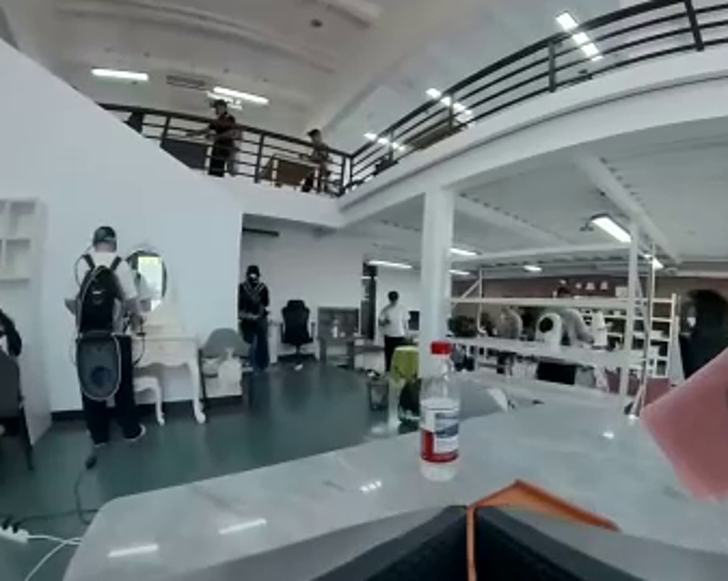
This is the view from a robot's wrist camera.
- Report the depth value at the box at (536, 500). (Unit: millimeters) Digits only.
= 268
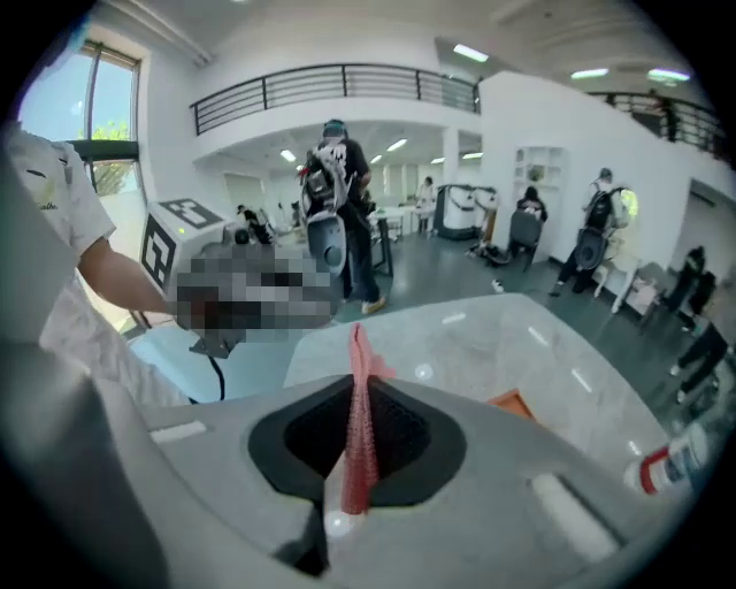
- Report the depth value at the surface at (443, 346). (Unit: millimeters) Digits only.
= 312
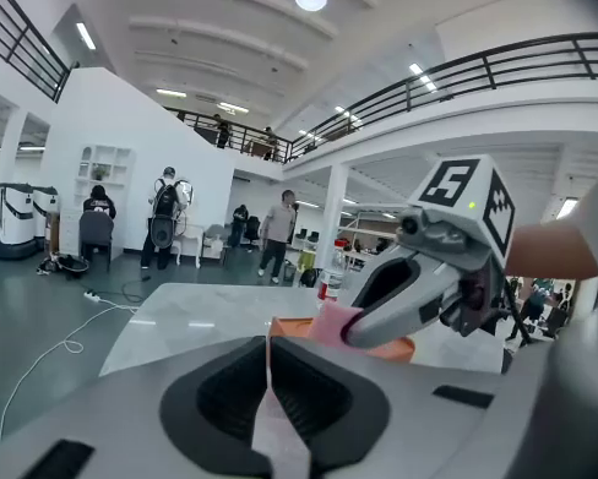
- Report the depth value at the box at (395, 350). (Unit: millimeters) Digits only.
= 285
